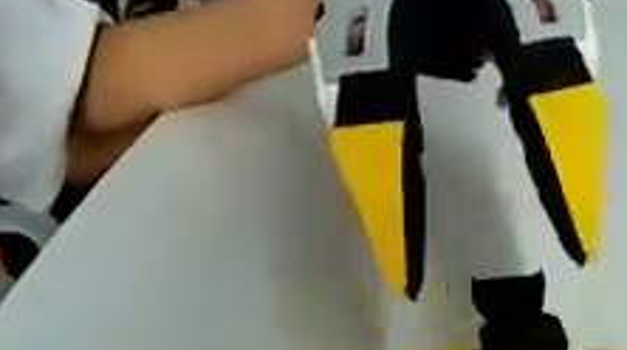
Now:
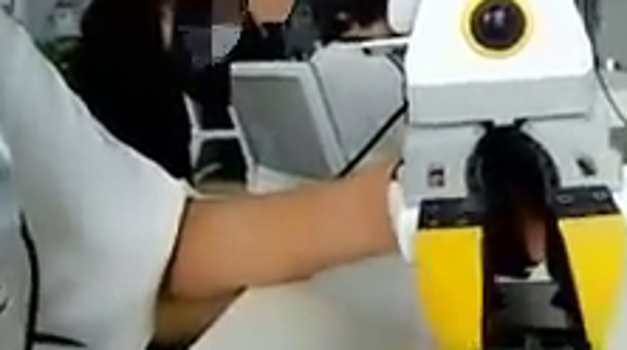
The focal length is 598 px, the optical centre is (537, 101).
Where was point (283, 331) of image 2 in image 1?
[195, 166]
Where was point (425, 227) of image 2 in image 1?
moved
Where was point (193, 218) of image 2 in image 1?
[104, 44]
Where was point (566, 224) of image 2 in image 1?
moved
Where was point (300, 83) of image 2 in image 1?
out of view
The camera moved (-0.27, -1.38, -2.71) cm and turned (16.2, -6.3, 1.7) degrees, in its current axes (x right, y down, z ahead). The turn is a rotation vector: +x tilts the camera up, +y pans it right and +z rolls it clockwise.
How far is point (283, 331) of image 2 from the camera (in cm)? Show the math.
Match in image 1: (195, 166)
Lens distortion: too large to triangulate
Depth by eye ≈ 30.0 cm
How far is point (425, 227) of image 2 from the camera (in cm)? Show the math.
Match in image 1: it moved, so can't triangulate
Depth by eye ≈ 19.4 cm
